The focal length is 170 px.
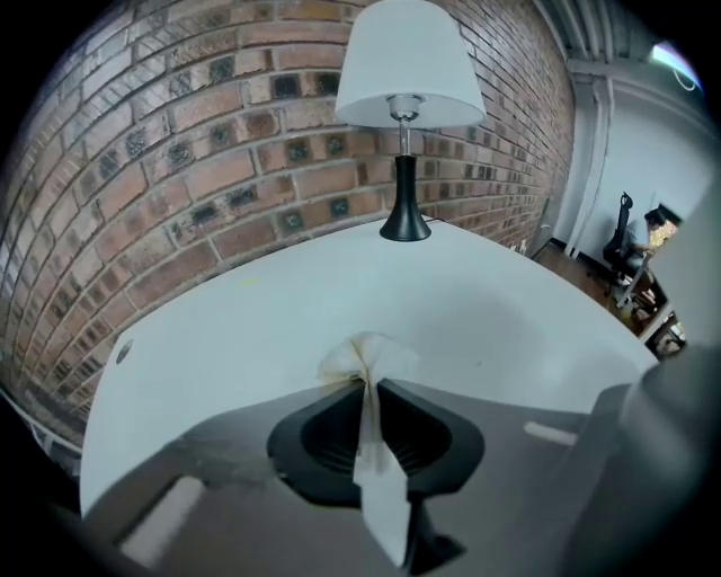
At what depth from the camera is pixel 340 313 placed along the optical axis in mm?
173

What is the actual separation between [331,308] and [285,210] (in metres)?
0.229

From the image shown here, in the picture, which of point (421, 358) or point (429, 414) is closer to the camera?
point (429, 414)

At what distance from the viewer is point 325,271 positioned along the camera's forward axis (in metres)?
0.237

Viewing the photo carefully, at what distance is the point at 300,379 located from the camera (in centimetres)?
12.3

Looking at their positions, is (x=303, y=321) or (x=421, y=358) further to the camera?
(x=303, y=321)

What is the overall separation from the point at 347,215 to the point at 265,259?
7.49 inches

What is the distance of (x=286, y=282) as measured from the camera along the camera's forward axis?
0.740ft

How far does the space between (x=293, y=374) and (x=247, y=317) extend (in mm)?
107

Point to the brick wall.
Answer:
(204, 148)

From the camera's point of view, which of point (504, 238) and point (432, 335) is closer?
point (432, 335)

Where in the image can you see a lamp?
(406, 114)

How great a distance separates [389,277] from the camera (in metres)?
0.210

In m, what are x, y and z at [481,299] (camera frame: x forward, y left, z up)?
(0.166, -0.126, -0.006)

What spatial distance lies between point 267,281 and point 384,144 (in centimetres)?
35.1

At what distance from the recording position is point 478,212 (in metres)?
0.553

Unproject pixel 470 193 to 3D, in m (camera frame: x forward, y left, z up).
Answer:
(0.479, -0.354, 0.343)

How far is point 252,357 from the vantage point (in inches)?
5.49

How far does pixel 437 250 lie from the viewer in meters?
0.252

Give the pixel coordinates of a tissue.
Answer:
(363, 360)
